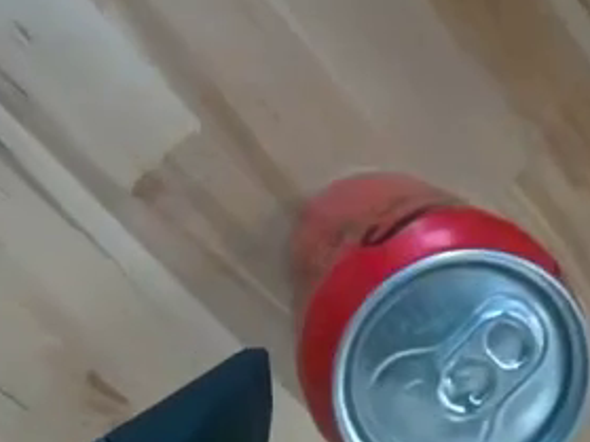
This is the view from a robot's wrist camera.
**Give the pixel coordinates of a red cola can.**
<443, 356>

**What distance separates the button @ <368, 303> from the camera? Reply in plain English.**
I can't tell, because I don't see any button.

